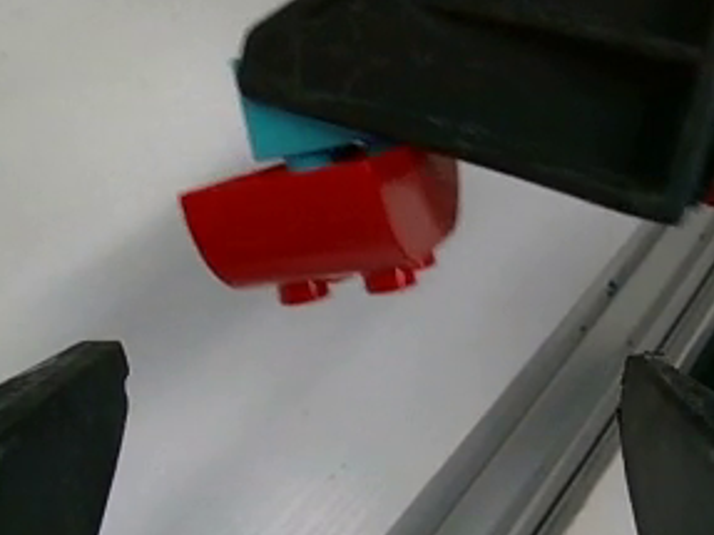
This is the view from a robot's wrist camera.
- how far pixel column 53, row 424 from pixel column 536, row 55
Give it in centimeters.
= 8.9
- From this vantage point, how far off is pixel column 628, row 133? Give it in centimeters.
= 14.9
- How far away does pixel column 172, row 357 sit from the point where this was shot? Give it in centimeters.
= 36.7
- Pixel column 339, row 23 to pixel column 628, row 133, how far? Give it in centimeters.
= 5.1
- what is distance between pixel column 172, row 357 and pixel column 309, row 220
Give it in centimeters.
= 22.3
